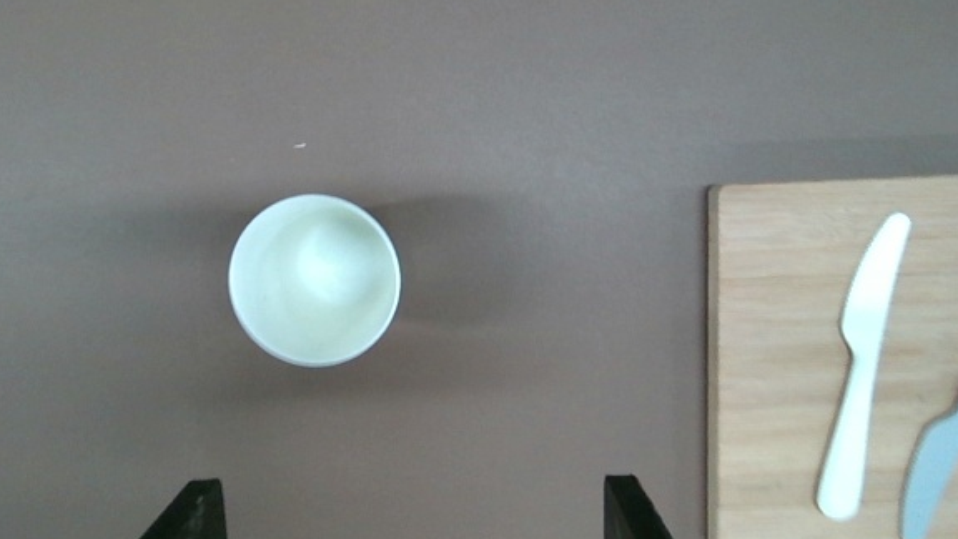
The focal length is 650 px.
If a spotlight crossed the photo starting at the left edge, would it light the white cup seen at 313,276 before or after lighting the centre?
[1] before [2] after
Answer: 1
After mirroring the image left-to-right, on which side of the gripper, right or left, would the white cup seen at 313,276 sit?
[1] right [2] left
Answer: 1
